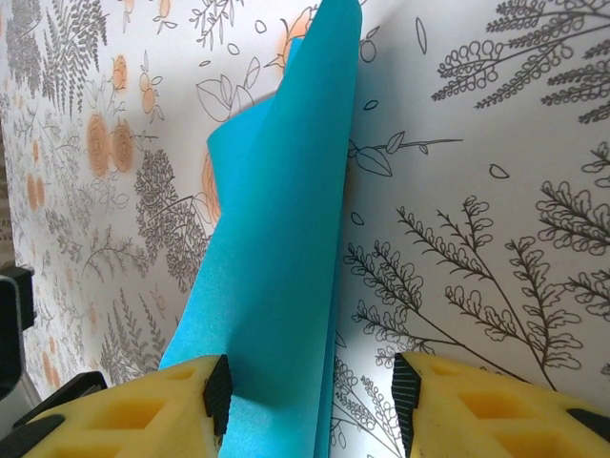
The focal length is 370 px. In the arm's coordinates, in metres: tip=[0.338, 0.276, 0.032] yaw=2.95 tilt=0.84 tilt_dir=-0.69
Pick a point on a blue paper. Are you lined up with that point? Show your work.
Blue paper: at (259, 309)
Where the gripper would land, going straight down: (313, 370)
Offset right in the image: about -0.008 m
Offset up in the image: about 0.017 m
Image right, in the arm's axes = (cos(yaw), sin(yaw)) = (cos(2.95), sin(2.95)) = (-0.982, 0.190)
Image up, in the arm's axes = (-sin(yaw), cos(yaw)) = (-0.190, -0.982)
Move = offset right * image right + offset up * image up = -0.008 * (-0.982, 0.190) + 0.017 * (-0.190, -0.982) = (0.005, -0.018) m
Target = tip + move = (0.338, 0.276) + (0.005, -0.018) = (0.343, 0.258) m
Length of the move = sqrt(0.005^2 + (-0.018)^2) = 0.019 m
Lined up (within 0.02 m)? 0.019 < 0.02, so yes
